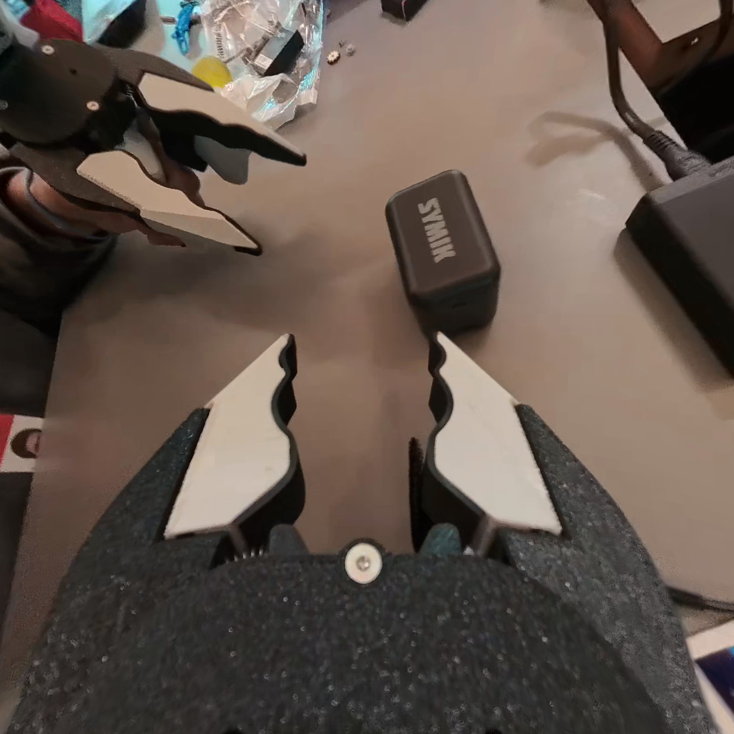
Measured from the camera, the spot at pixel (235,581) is 5 cm away.
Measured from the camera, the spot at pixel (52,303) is 35 cm away.
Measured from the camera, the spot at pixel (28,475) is 30 cm away.
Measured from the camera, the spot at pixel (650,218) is 16 cm away.
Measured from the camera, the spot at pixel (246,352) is 26 cm away.
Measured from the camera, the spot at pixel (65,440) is 30 cm away.
